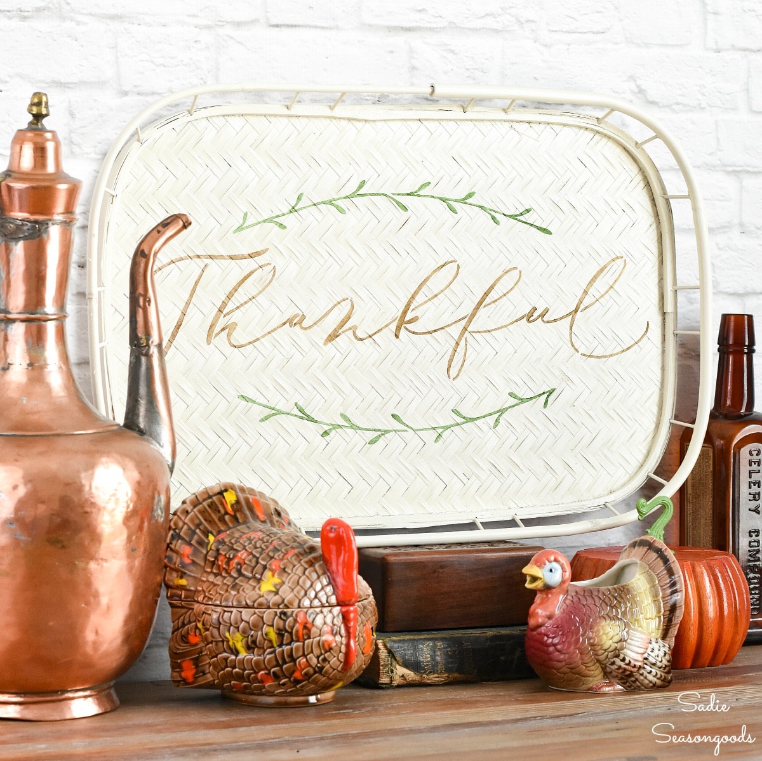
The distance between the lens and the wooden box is 42.3 inches.
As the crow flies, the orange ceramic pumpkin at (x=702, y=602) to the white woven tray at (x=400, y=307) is 12.4 inches.
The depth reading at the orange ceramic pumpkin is 43.4 inches.
